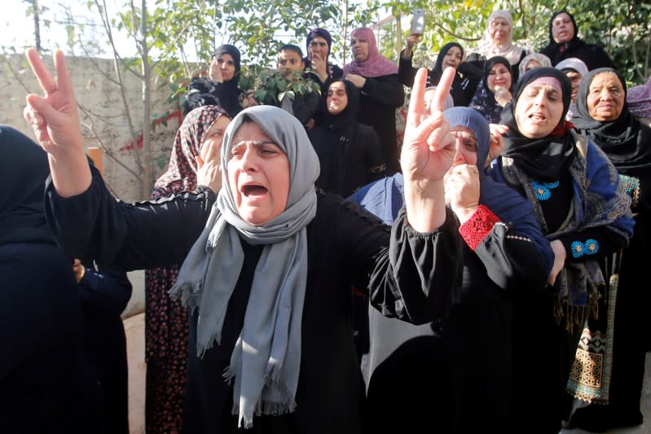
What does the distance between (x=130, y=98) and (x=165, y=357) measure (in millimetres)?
3405

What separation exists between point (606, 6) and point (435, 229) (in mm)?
5802

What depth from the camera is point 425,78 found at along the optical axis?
51.2 inches

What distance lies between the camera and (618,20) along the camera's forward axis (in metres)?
5.78

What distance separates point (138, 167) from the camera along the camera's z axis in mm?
4926

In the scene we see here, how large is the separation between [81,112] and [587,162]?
4213 mm

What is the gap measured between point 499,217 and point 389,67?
3.13 metres

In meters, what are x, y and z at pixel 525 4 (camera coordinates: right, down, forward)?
(2.69, -2.85, 7.09)

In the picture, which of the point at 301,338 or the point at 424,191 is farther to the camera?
the point at 301,338

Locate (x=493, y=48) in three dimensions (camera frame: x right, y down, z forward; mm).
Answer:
(1585, -1593, 4996)

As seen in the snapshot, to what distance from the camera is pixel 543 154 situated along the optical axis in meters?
2.43

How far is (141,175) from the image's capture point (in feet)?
15.4

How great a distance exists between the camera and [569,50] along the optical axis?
495 cm

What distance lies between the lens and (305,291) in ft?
5.27

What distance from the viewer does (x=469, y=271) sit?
6.36 ft

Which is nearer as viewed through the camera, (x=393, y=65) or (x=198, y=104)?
(x=198, y=104)

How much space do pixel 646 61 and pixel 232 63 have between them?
4485 millimetres

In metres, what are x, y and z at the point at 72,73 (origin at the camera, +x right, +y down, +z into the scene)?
(-2.32, -1.31, 4.85)

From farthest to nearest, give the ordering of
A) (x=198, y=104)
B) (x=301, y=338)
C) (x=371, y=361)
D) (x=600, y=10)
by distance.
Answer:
(x=600, y=10) → (x=198, y=104) → (x=371, y=361) → (x=301, y=338)

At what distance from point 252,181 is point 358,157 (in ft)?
7.79

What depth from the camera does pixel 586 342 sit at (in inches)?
119

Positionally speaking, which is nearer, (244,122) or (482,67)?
(244,122)

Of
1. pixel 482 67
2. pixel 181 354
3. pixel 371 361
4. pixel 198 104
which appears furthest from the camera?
pixel 482 67
